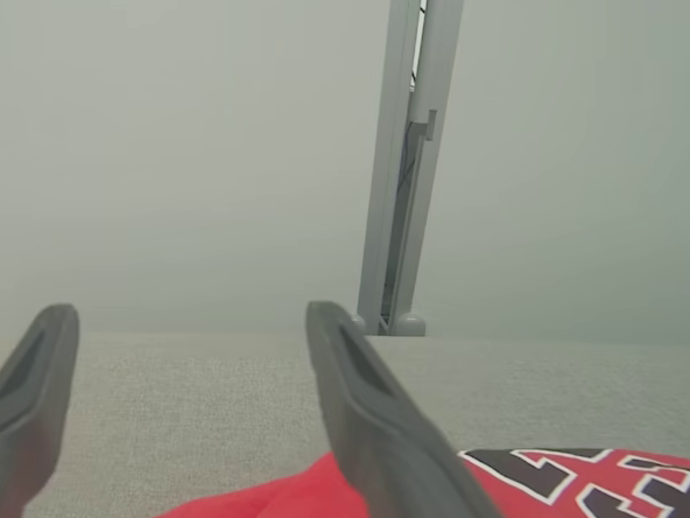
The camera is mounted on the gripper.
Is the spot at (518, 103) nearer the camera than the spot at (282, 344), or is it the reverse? the spot at (282, 344)
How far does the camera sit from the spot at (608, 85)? 70.8 cm
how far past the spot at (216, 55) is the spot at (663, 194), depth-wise 13.8 cm
